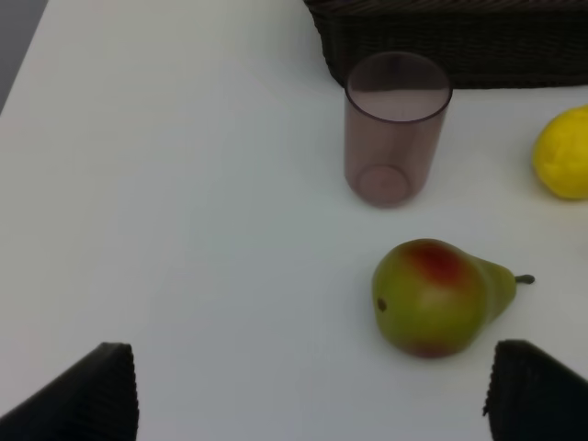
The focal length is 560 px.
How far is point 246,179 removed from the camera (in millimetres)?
387

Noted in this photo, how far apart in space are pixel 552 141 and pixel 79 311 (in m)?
0.31

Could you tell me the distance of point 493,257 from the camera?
0.35 meters

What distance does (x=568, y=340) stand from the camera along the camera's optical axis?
1.054ft

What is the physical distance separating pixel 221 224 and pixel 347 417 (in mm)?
144

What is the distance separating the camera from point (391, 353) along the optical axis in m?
0.32

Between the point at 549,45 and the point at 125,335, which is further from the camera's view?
the point at 549,45

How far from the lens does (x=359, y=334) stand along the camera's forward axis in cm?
32.4

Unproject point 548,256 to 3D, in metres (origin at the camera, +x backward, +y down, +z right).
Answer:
(-0.351, 0.025, 0.159)

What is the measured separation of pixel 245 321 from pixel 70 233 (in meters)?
0.13

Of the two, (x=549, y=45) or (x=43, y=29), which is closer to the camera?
(x=549, y=45)

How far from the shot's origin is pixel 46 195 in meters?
0.38

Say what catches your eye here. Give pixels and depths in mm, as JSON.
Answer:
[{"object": "pear", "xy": [436, 296], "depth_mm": 277}, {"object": "lemon", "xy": [565, 152], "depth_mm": 346}, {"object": "cup", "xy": [395, 127], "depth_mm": 301}]

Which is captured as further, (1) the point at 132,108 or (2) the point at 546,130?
(1) the point at 132,108

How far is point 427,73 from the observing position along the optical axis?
1.073ft

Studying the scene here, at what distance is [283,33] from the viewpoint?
0.47 metres

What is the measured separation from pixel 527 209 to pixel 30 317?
318mm

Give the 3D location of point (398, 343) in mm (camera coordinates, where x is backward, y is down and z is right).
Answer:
(-292, 65, 55)
